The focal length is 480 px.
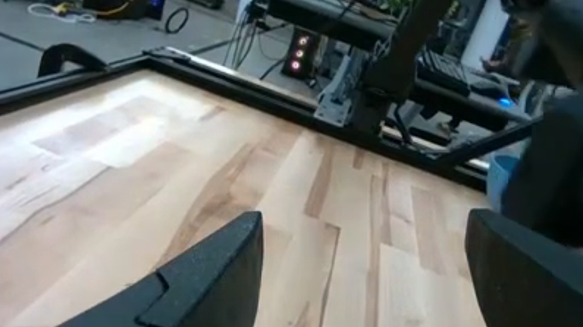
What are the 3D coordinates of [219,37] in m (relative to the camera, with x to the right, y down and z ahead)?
(-0.738, -1.314, 4.959)

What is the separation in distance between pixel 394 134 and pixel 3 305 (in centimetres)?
61.6

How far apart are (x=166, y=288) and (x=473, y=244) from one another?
6.5cm

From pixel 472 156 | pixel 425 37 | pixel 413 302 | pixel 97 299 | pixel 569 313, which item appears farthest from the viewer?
pixel 472 156

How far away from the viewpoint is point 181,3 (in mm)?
5032

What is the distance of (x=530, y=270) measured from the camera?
0.253 ft

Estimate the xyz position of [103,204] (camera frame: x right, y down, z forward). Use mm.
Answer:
(-158, 34, 414)

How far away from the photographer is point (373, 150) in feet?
2.473

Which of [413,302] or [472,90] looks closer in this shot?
[413,302]

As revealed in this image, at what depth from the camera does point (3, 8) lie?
3.935m

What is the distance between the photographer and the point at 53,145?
47.3 centimetres

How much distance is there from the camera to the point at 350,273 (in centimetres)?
42.8

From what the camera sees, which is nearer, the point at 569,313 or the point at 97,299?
the point at 569,313

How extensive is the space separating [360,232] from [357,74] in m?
0.366

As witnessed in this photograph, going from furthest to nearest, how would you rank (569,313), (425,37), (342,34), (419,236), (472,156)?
(342,34), (472,156), (425,37), (419,236), (569,313)

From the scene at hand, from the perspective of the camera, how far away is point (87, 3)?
4.370 meters

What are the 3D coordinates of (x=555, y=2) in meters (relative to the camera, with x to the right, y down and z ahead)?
(0.138, -0.084, 0.234)

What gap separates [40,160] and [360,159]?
1.373 ft

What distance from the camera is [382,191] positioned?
0.623 meters

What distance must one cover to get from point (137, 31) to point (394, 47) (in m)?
4.408

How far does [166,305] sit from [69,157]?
0.442m

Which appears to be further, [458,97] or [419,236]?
[458,97]

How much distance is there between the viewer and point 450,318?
1.342 ft
